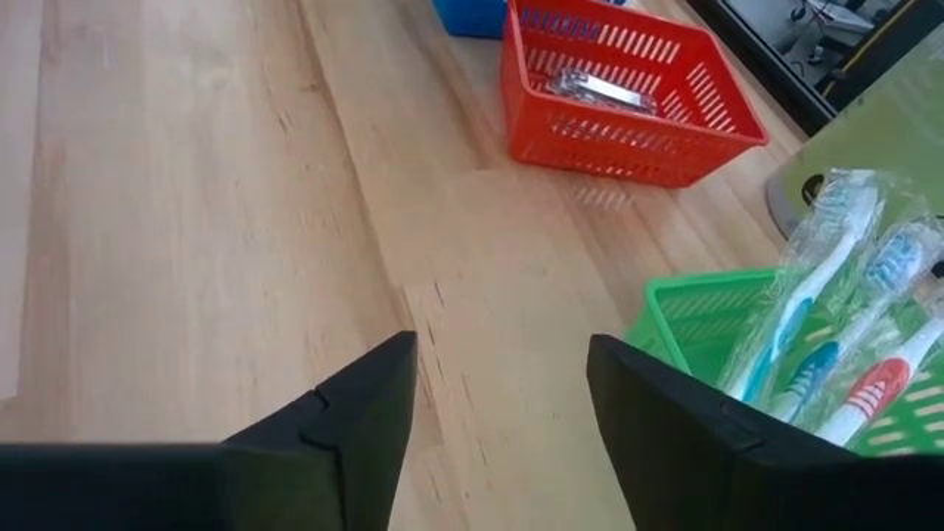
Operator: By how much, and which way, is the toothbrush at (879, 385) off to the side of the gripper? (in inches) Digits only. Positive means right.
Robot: 6.5
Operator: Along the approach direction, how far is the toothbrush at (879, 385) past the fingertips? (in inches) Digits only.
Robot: 3.0
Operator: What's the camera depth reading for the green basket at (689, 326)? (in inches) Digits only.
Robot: 8.8
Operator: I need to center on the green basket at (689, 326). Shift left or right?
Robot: right
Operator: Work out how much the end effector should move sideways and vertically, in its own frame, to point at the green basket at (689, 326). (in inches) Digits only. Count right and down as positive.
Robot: (3.7, 1.9)
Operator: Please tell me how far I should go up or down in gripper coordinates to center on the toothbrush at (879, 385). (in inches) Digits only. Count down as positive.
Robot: 2.5
